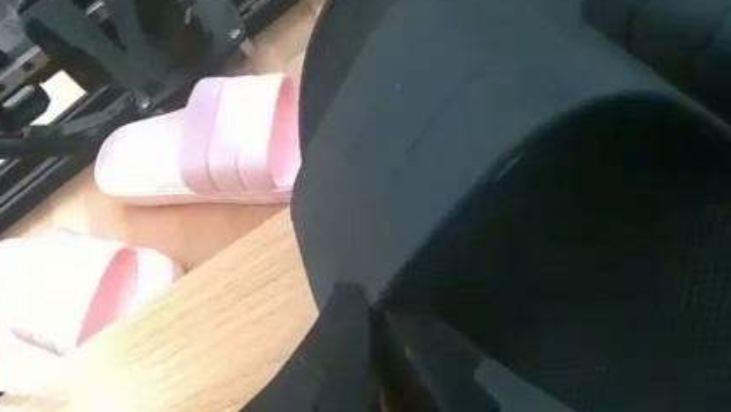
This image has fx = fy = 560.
Weighing the point at (14, 299) against the point at (163, 387) for camera distance, the nearer is the point at (163, 387).
Of the point at (512, 400) and the point at (155, 405), the one with the larger depth is the point at (155, 405).
Measured from the camera, the point at (385, 376) is 0.09 meters away.
The estimated depth of the point at (632, 302) from the camera is 0.11 meters.
The distance from the camera to the point at (76, 390) is 0.23 meters.
